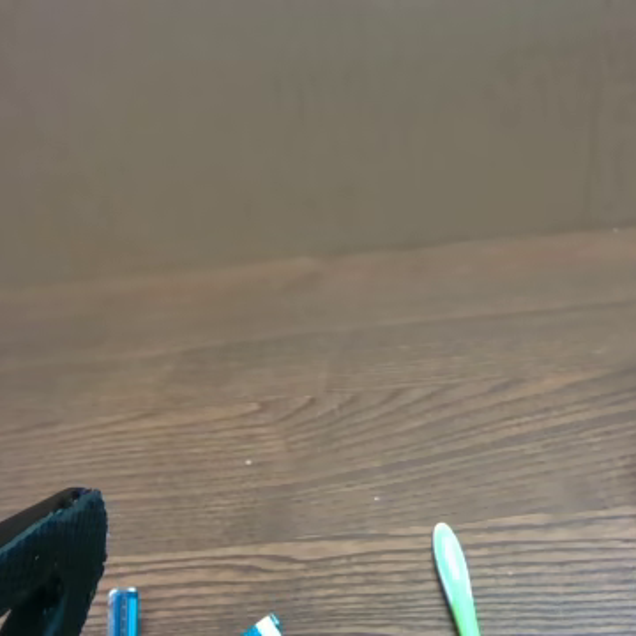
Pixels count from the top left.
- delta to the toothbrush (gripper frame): 3.6 cm to the right, then 15.2 cm down, then 13.3 cm forward
